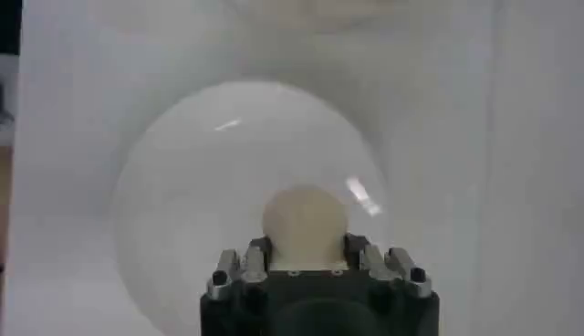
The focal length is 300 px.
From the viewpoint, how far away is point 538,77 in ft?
1.51

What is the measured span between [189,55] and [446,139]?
35.9 cm

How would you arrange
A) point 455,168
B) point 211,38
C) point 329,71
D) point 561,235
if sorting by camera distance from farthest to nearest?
point 561,235, point 455,168, point 329,71, point 211,38

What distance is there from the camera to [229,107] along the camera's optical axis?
333mm

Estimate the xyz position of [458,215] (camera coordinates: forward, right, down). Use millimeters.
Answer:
(428, 238, 63)

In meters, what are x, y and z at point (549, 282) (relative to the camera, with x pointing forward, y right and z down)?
(0.466, 0.405, 0.174)

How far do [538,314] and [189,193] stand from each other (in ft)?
1.82

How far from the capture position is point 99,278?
31.9 cm

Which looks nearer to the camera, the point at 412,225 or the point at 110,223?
the point at 110,223

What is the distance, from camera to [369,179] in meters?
0.38

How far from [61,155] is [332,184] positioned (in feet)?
0.99

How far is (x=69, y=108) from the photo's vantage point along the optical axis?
12.30 inches

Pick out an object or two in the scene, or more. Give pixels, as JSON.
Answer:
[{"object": "baozi", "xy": [305, 226]}]

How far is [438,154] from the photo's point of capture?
16.50 inches

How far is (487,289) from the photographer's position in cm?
44.0

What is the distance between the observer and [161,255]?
0.33 metres

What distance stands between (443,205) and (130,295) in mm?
411
